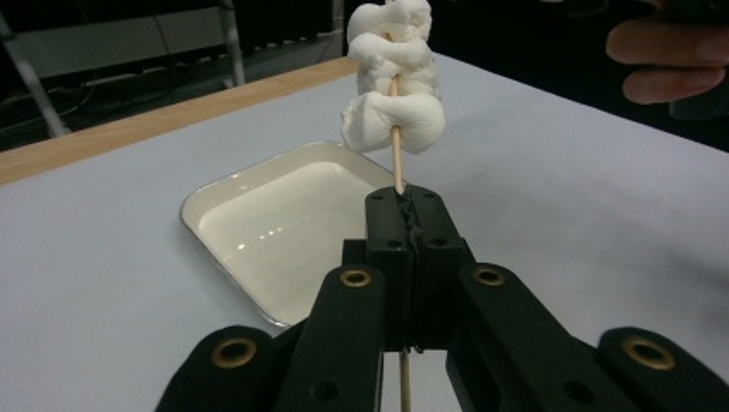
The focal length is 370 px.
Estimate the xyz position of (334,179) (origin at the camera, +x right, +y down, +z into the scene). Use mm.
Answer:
(-26, -24, 323)

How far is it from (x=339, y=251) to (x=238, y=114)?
0.23 m

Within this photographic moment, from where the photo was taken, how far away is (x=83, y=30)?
1.35 m

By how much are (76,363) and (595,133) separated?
0.50m

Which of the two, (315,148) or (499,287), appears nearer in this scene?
(499,287)

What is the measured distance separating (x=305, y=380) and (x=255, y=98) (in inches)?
18.83

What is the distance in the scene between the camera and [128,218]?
27.5cm

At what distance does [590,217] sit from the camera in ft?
1.01

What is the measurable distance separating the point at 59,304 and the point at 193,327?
8.3cm

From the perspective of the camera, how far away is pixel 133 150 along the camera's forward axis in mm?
343

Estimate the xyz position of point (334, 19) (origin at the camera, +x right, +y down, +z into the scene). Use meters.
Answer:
(-0.208, -1.291, 2.562)

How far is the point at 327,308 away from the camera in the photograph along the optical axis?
64mm

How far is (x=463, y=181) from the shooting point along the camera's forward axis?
0.34 meters

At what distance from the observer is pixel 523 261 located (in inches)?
10.45

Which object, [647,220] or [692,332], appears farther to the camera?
[647,220]

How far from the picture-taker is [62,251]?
0.25m

